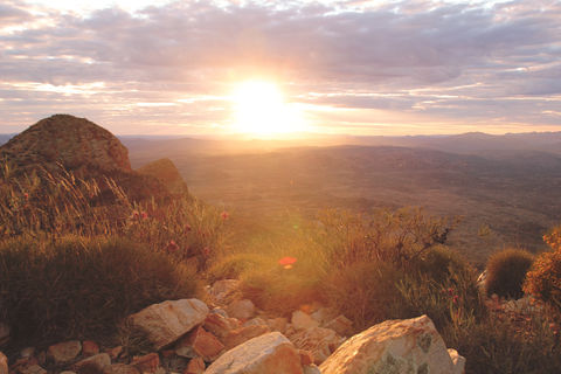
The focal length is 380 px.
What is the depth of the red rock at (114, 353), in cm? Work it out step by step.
Endpoints: (109, 356), (122, 347)
Physical size ≈ 12.4 cm
Size in pixels = √((122 - 109)² + (356 - 347)²) = 16 px
Depth = focal length · physical size / size in pixels = 380 · 12.4 / 16 = 294.5 cm
